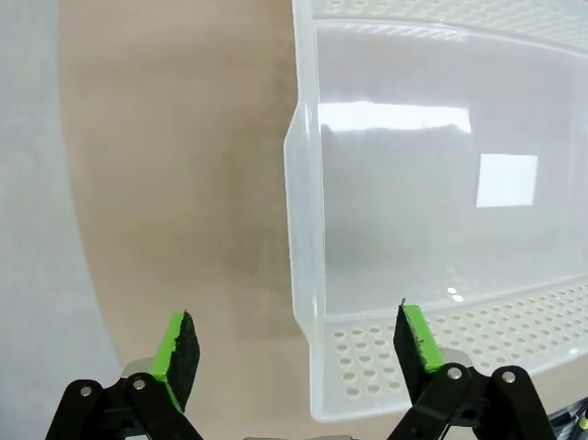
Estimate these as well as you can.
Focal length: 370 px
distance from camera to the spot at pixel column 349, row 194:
20.9 centimeters
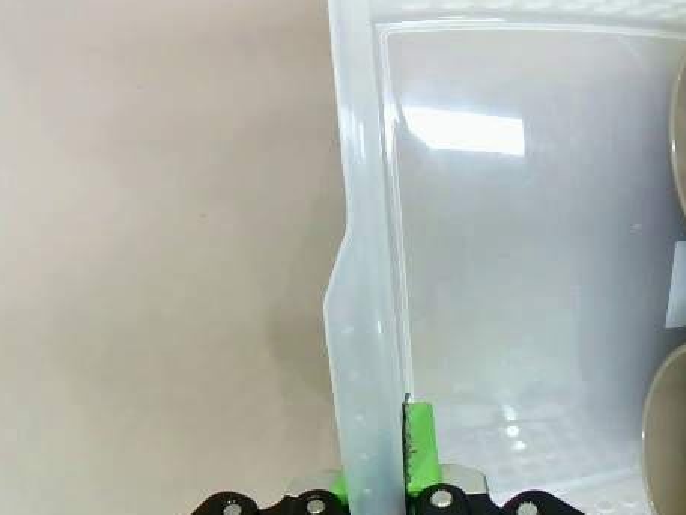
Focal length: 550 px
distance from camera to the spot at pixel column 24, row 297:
20.6 centimeters
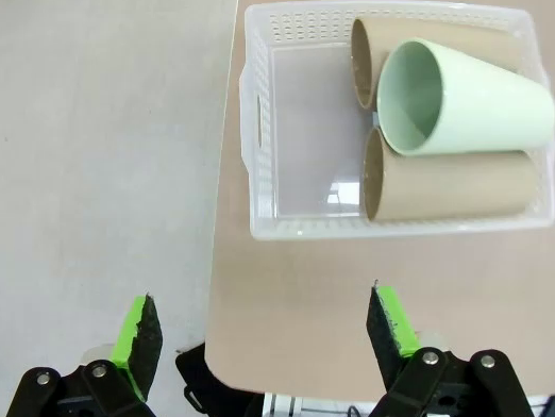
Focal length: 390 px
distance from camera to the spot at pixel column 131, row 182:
135.4 centimeters
